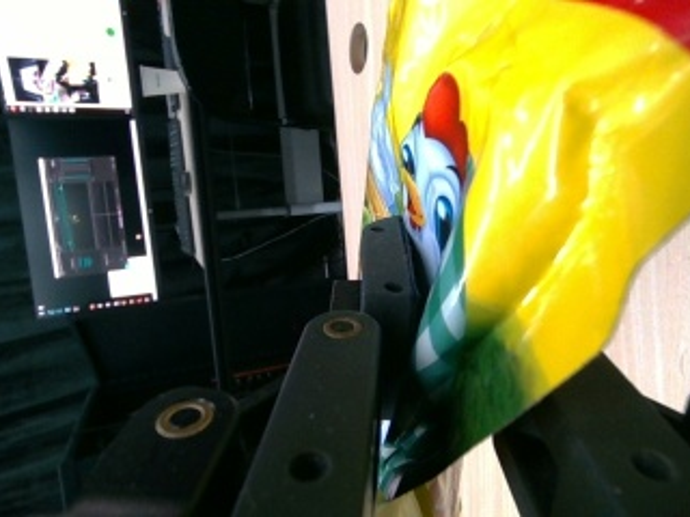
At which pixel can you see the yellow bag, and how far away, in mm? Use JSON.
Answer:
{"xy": [587, 171], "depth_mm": 48}

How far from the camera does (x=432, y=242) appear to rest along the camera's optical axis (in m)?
0.091

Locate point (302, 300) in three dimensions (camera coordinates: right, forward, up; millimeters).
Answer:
(-171, 1993, -177)

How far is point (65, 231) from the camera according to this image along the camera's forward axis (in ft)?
5.234

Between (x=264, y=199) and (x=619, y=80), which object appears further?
(x=264, y=199)

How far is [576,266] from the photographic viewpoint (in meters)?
0.050

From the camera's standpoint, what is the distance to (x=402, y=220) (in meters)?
0.116

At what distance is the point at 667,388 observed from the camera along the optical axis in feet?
0.685

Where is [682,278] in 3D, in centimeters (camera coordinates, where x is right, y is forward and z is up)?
(15.1, 19.6, -0.9)

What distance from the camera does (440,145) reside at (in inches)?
3.22

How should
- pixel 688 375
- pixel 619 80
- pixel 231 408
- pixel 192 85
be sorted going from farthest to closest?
pixel 192 85 > pixel 688 375 > pixel 231 408 > pixel 619 80

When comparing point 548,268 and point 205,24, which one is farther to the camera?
point 205,24

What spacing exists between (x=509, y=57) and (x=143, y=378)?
6.672ft

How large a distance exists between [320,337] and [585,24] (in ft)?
0.184

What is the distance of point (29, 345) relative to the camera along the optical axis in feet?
6.464

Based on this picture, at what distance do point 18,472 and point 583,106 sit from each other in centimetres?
255.4

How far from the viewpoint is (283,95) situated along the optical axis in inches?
48.33

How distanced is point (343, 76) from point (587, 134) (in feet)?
1.721
